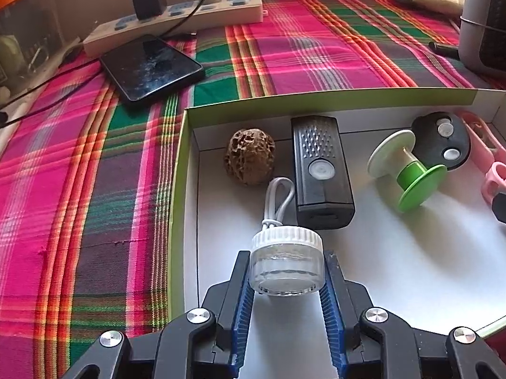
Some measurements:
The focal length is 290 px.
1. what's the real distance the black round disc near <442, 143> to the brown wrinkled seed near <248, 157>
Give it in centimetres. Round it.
I get 12 cm.
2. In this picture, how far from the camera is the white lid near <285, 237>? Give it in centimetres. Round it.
Around 10 cm.
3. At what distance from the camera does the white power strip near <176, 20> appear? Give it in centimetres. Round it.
Depth: 31 cm.
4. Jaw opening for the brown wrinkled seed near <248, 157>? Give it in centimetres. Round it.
3 cm
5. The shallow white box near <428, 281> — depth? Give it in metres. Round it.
Close to 0.13 m.
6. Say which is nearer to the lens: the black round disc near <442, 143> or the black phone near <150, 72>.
Looks like the black round disc.
